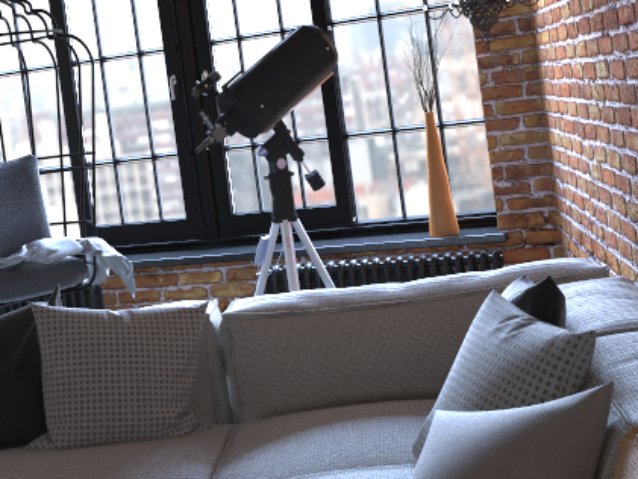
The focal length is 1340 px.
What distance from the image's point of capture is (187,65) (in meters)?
6.40

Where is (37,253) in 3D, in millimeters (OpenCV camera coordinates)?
(-1031, 56, 4865)

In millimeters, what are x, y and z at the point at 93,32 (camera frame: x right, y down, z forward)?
(-7463, -6859, 43844)

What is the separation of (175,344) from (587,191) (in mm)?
1788

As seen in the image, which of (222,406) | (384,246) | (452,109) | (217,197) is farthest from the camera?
(452,109)

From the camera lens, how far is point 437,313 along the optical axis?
359 centimetres

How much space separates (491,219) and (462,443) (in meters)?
3.62

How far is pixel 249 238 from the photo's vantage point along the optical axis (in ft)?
20.9

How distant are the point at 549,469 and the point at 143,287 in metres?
4.28

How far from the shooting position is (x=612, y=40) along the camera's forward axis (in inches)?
149

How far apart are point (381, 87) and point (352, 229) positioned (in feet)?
125

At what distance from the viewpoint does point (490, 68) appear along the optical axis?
5675 millimetres

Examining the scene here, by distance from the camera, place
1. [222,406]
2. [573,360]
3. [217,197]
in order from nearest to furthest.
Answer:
1. [573,360]
2. [222,406]
3. [217,197]

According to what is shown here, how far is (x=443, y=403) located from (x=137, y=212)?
4223 centimetres

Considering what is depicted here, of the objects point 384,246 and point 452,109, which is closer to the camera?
point 384,246

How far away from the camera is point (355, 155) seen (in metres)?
44.4

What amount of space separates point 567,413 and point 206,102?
4318 millimetres

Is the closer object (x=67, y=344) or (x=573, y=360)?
(x=573, y=360)

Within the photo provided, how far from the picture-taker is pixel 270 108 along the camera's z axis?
199 inches

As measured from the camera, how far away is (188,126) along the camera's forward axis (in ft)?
21.3

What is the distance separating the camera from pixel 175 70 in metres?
6.44

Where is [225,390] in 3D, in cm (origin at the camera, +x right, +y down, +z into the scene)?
(-26, 41, 373)
